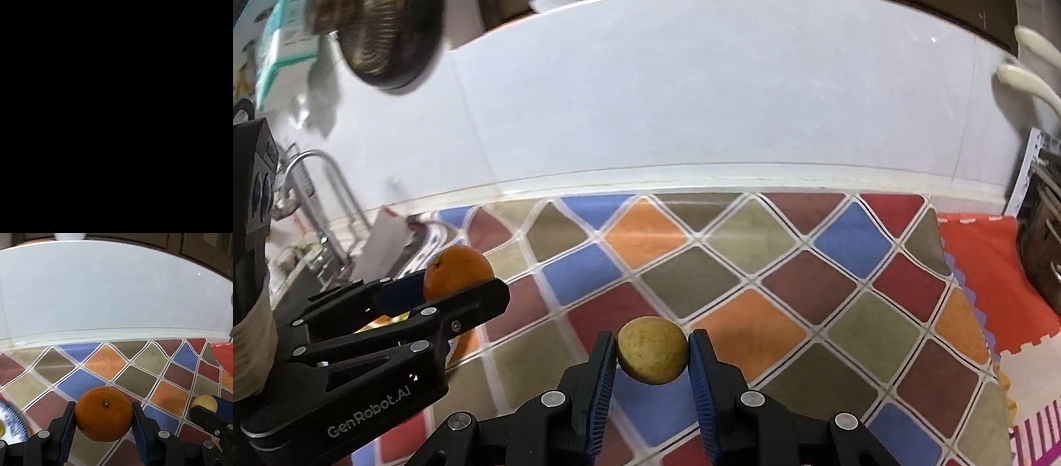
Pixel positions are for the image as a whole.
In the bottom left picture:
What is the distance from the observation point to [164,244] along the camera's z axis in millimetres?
319

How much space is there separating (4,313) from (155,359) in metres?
0.347

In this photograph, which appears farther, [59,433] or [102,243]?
[102,243]

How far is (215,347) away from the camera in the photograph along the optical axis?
0.459 meters

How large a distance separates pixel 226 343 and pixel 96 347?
483mm

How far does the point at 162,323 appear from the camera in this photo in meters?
0.379

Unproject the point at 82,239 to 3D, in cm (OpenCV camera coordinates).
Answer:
(-5.8, -21.1, 23.2)

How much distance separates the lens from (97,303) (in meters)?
0.299

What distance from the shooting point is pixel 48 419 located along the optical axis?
205 millimetres

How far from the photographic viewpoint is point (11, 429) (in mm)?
167

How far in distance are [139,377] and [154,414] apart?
0.297ft

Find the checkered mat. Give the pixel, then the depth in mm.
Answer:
(125, 371), 322 mm

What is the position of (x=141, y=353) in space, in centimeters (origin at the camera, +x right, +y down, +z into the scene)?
(5.6, 0.9, 34.9)

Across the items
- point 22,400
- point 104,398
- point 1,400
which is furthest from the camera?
point 22,400

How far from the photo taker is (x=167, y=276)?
30.6 centimetres

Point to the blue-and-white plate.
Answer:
(5,409)

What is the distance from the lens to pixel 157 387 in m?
0.295

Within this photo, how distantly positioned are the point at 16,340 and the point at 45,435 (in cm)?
28.5
